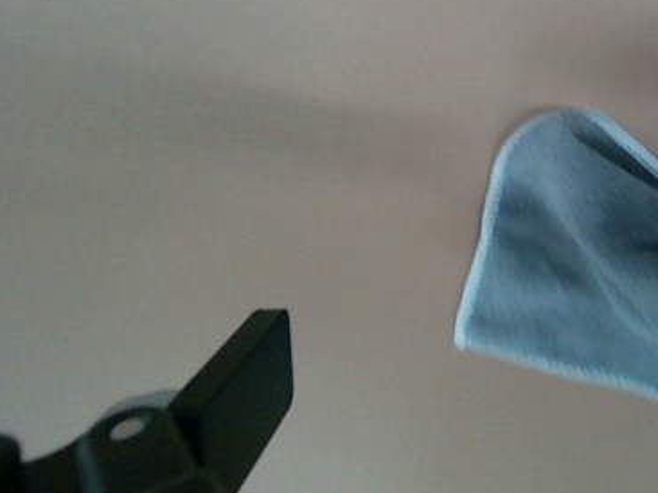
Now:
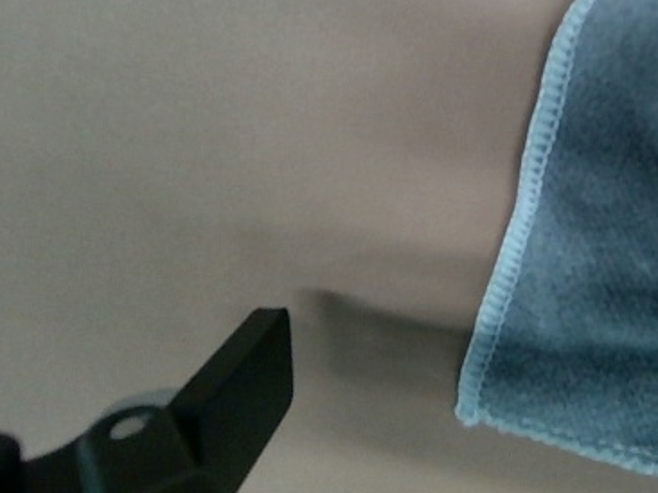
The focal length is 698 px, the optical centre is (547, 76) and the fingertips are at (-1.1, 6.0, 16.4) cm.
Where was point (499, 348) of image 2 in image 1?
[474, 310]
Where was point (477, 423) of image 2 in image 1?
[465, 347]
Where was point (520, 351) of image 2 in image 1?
[485, 311]
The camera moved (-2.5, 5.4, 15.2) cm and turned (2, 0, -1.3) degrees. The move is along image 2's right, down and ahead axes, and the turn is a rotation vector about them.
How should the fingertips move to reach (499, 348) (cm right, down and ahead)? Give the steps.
In image 1: (474, 310)
Lens distortion: small
Without the rotation = (474, 310) rotated by (-2, 0, 1.3) degrees = (467, 336)
Disparity in x = 467 - 499 = -32 px
Pixels from centre = 467 - 547 = -80 px
Depth = (focal length × move right - pixels from centre × move ahead) / disparity = (698 × (-2.5) - (-80) × 15.2) / (-32) = (-1745 - (-1216)) / (-32) = -529 / (-32) = 16.5 cm
Right of the camera = (x - centre x) × depth / focal length = (499 - 547) × 16.5 / 698 = -1.1 cm
Down from the camera = (y - centre y) × depth / focal length = (348 - 76) × 16.5 / 698 = 6.4 cm
From the fingertips = (right, down, depth) - fingertips = (-1.1, 6.4, 16.5) - (-1.1, 6.0, 16.4) = (0.0, 0.4, 0.1) cm
Between the fingers? yes
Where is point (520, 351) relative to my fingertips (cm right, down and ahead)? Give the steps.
In image 1: (485, 311)
Lens distortion: too large to triangulate
Depth by eye ≈ 15.9 cm
Right of the camera = (x - centre x) × depth / focal length = (520 - 547) × 15.9 / 698 = -0.6 cm
Down from the camera = (y - centre y) × depth / focal length = (351 - 76) × 15.9 / 698 = 6.3 cm
From the fingertips = (right, down, depth) - fingertips = (-0.6, 6.3, 15.9) - (-1.1, 6.0, 16.4) = (0.5, 0.3, -0.5) cm
Between the fingers? yes
